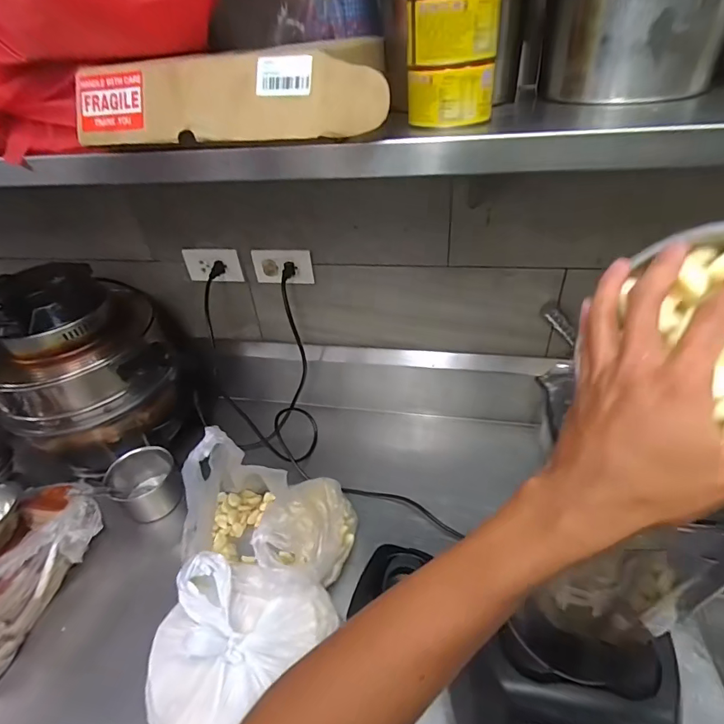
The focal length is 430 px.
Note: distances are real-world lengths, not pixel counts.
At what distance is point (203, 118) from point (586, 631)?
1.924ft

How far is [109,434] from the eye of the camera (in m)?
0.79

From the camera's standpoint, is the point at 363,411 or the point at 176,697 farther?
the point at 363,411

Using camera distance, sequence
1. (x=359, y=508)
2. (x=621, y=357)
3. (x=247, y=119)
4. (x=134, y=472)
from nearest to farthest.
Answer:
(x=621, y=357) < (x=247, y=119) < (x=359, y=508) < (x=134, y=472)

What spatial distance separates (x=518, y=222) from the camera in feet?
2.30

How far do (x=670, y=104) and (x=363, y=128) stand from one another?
346mm

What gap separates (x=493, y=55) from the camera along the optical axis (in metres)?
0.39

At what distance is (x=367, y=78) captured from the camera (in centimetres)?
36.8

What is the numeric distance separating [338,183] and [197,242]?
0.33 metres

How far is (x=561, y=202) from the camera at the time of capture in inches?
25.82

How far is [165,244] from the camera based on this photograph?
0.86 m

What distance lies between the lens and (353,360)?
37.35 inches

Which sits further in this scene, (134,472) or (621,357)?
(134,472)

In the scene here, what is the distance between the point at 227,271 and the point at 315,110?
1.800 feet

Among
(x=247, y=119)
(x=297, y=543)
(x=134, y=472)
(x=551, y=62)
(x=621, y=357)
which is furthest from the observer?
(x=134, y=472)

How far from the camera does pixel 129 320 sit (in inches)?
31.05

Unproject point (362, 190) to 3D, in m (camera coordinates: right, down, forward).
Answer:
(0.000, -0.289, 0.719)

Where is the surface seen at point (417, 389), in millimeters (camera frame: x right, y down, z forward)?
(127, 63, 975)

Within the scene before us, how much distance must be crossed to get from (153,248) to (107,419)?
0.35 meters

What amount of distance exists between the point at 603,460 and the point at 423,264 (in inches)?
24.36

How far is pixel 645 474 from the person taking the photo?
0.712ft

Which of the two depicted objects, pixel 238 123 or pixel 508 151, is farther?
pixel 508 151

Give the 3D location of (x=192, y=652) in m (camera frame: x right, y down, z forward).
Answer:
(-0.187, 0.321, 0.473)
